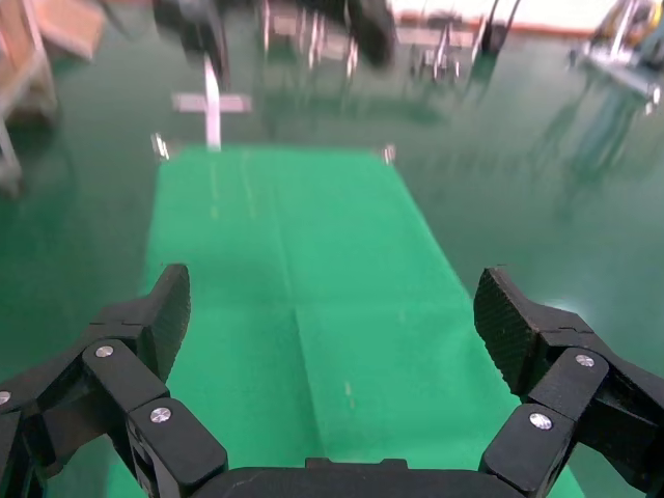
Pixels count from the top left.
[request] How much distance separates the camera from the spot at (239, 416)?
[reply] 56.7 cm or so.
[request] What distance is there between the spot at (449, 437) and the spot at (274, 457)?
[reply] About 22.3 cm.
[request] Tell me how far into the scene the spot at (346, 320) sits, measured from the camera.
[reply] Its depth is about 70.1 cm.
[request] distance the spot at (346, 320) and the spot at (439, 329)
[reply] Roughly 14.5 cm.
